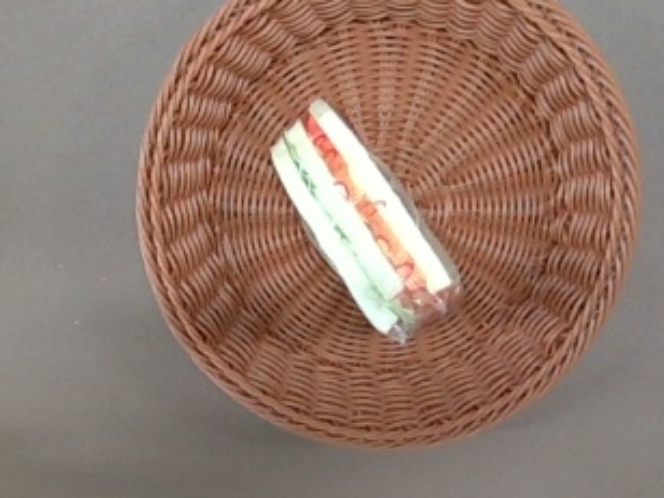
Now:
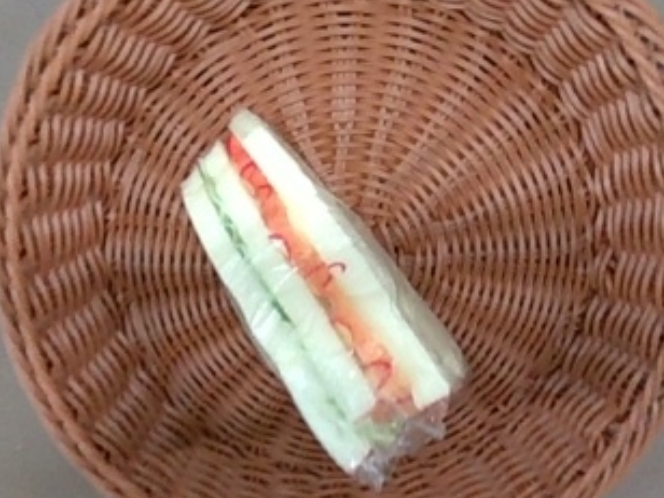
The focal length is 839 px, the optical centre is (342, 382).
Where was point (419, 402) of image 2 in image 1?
[431, 289]
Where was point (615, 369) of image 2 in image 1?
[566, 296]
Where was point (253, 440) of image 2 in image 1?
[304, 340]
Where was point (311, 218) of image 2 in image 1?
[363, 171]
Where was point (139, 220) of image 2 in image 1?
[236, 173]
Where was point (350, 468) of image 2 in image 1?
[384, 331]
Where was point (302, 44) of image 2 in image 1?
[360, 56]
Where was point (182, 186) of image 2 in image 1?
[271, 149]
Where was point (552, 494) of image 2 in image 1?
[517, 383]
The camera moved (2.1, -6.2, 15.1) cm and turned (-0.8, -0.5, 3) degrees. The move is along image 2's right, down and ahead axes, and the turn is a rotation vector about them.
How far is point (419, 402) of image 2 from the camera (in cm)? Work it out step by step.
Same point in image 1: (431, 289)
Lens distortion: small
Corrected for the turn = (431, 289) rotated by (0.8, 0.5, -3) degrees = (433, 272)
Shift in y = 272 - 402 = -130 px
Pixels from centre = 272 - 382 = -110 px
Depth = (focal length · move down - pixels from centre · move ahead) / shift = (839 · (-6.2) - (-110) · 15.1) / (-130) = (-5201.8 - (-1661)) / (-130) = -3540.8 / (-130) = 27.2 cm
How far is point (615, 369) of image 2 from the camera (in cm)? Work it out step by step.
Same point in image 1: (566, 296)
Lens distortion: small
Corrected for the turn = (566, 296) rotated by (0.8, 0.5, -3) degrees = (569, 272)
Shift in y = 272 - 369 = -97 px
Pixels from centre = 272 - 382 = -110 px
Depth = (focal length · move down - pixels from centre · move ahead) / shift = (839 · (-6.2) - (-110) · 15.1) / (-97) = (-5201.8 - (-1661)) / (-97) = -3540.8 / (-97) = 36.5 cm
